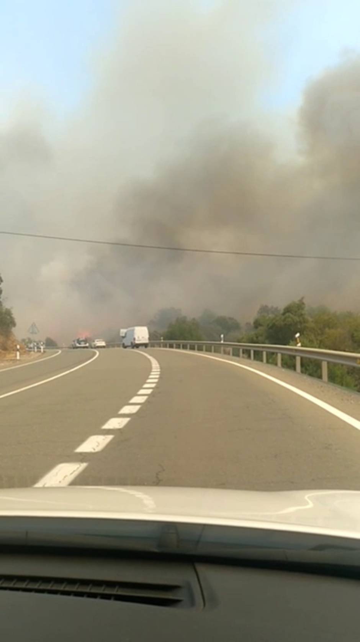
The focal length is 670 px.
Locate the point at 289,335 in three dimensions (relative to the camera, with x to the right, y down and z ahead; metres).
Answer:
(13.09, 1.79, 79.81)

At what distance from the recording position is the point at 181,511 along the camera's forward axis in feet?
11.2

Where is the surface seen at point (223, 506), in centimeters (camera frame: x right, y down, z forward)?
(23, 100, 361)

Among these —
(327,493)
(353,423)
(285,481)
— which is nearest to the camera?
(327,493)

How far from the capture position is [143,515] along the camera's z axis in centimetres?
331

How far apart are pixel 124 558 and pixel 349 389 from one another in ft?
44.0

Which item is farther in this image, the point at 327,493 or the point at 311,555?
the point at 327,493

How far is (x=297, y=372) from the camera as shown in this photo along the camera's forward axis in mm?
21266

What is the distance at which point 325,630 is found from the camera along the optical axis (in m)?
2.30

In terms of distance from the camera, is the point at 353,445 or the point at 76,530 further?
the point at 353,445

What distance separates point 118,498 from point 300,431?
5.76m

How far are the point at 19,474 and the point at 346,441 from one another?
409 cm

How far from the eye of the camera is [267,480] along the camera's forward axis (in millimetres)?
6418

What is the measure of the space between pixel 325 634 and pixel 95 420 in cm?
900

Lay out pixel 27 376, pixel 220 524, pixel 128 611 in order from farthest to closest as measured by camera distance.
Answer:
pixel 27 376
pixel 220 524
pixel 128 611

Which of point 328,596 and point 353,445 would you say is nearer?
point 328,596

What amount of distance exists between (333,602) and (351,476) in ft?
13.6

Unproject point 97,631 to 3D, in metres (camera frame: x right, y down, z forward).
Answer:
(-0.29, 1.10, 2.36)

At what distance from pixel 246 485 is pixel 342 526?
3151 millimetres

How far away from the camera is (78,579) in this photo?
9.40 feet

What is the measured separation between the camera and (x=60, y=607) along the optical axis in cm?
257

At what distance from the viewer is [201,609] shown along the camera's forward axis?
2.48 m

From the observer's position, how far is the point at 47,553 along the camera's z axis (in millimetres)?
3131
